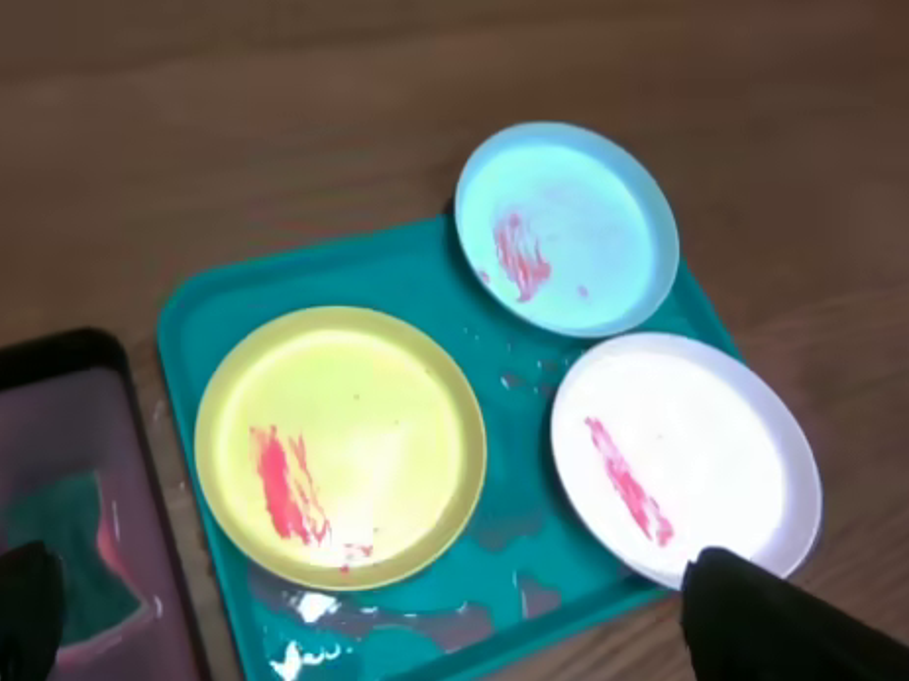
Q: For my lab report, what is the width of the yellow-green plate near 340,438 (cm)? Just the number.
A: 18.7
Q: How far away from the viewer does the wet tray near 527,581 sit (cm)? Just the number.
A: 41.3
Q: The sponge near 52,517 and the yellow-green plate near 340,438: which one is nearer to the camera?
A: sponge
